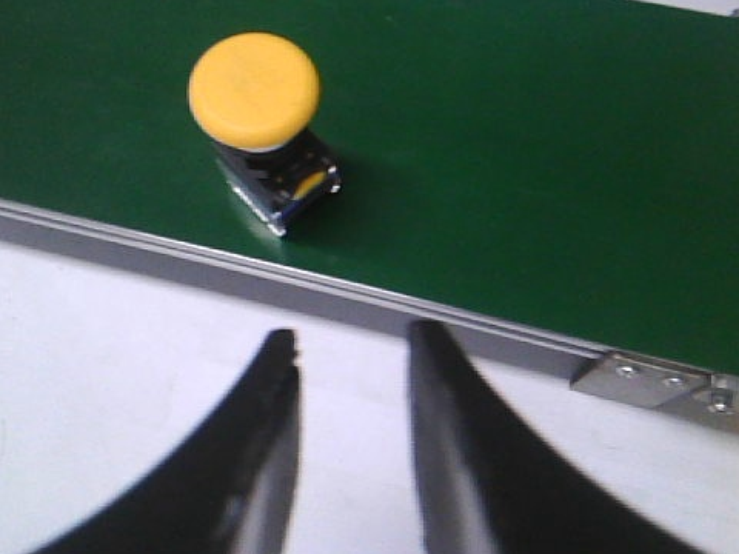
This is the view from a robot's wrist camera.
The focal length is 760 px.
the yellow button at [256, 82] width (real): 1.4 inches
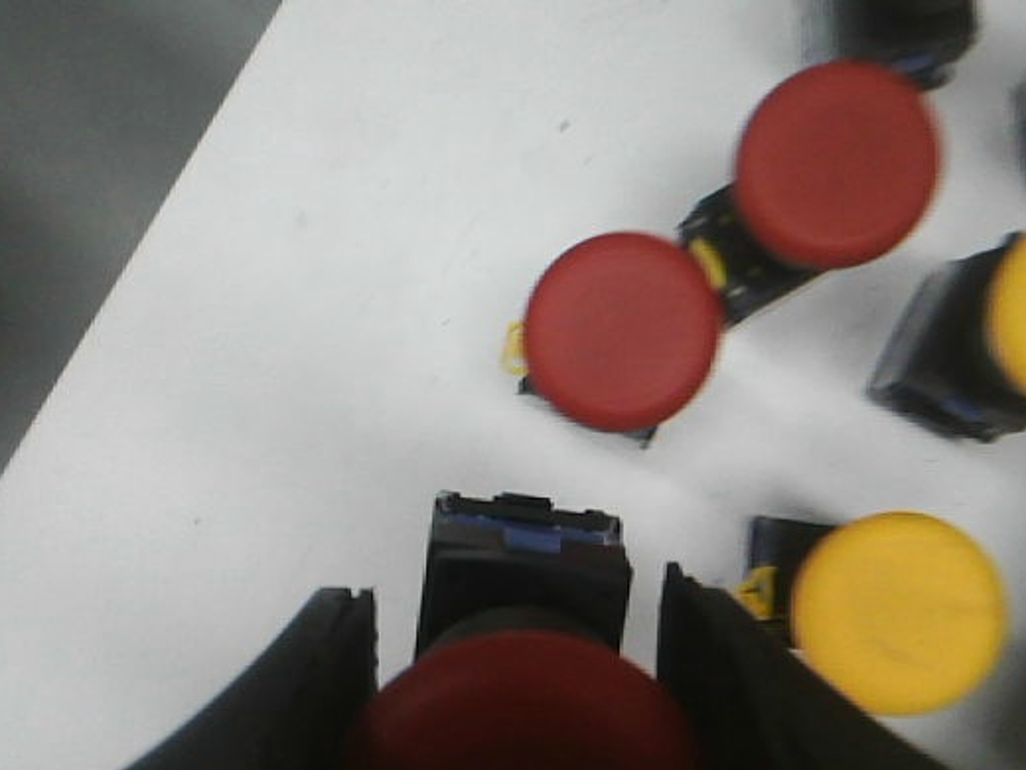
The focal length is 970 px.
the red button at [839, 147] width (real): 1.5 inches
